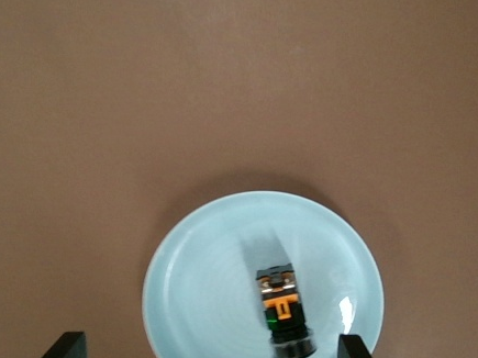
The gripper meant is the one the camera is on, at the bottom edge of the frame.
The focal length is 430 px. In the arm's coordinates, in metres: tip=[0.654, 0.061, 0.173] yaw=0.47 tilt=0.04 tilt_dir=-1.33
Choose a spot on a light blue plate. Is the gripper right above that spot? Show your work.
Light blue plate: at (209, 334)
Spot straight below the gripper: (227, 246)
Offset right in the picture ≈ -0.017 m
Offset up in the picture ≈ -0.074 m
Picture right, in the arm's axes = (cos(yaw), sin(yaw)) = (cos(0.47), sin(0.47)) = (0.892, 0.453)
Picture up, in the arm's axes = (-sin(yaw), cos(yaw)) = (-0.453, 0.892)
Move = offset right × picture right + offset up × picture up = -0.017 × (0.892, 0.453) + (-0.074) × (-0.453, 0.892) = (0.018, -0.074) m
New position = tip + move = (0.654, 0.061) + (0.018, -0.074) = (0.672, -0.013) m
Length of the move = √(0.018² + (-0.074)²) = 0.076 m
Lined up (within 0.02 m)? 0.076 ≥ 0.02, so no
